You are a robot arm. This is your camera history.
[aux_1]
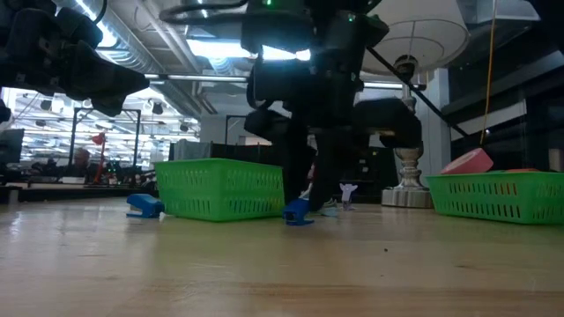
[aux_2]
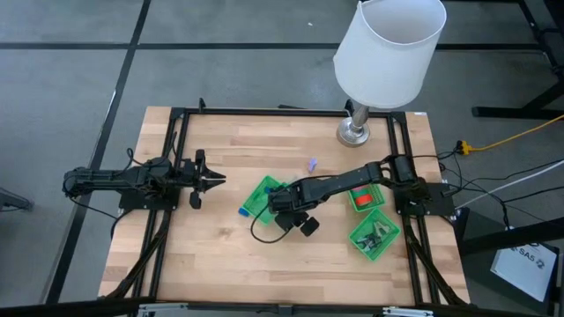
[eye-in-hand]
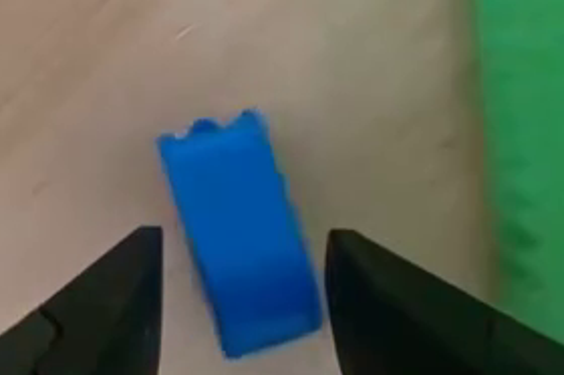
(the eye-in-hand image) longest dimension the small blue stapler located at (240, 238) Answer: 4.0 centimetres.
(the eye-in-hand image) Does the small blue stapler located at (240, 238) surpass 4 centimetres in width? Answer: No.
